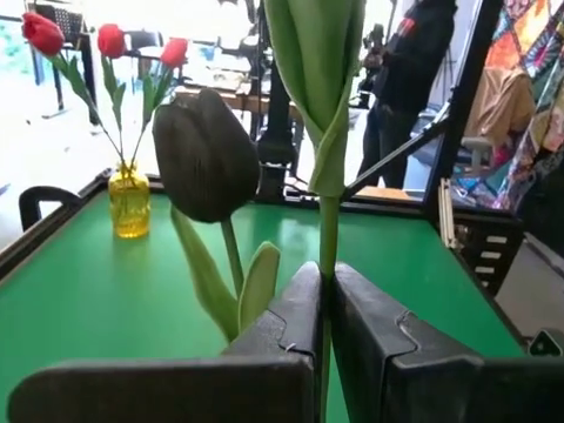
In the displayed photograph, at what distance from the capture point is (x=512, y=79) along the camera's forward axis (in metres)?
2.468

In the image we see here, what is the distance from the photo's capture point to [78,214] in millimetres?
714

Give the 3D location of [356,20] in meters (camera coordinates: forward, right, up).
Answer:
(0.082, 0.016, 0.041)

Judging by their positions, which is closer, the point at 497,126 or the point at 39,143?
the point at 497,126

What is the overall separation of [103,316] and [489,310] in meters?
0.562

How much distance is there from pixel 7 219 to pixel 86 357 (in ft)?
7.565

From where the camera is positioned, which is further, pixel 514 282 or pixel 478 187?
pixel 478 187

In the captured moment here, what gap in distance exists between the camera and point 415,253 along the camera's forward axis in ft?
2.378

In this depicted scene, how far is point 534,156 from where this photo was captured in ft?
8.613

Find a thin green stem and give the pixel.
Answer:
(328,236)

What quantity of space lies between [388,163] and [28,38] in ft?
2.098

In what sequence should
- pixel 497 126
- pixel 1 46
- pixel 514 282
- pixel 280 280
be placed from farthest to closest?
pixel 1 46 → pixel 497 126 → pixel 514 282 → pixel 280 280

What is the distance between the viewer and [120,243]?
64.0 cm

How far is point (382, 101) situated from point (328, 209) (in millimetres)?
2211

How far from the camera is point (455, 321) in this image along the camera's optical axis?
21.78 inches

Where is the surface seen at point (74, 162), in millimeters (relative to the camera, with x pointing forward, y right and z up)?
(3115, -1684, 395)

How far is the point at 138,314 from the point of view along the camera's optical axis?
19.65 inches

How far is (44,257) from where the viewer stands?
0.584 meters
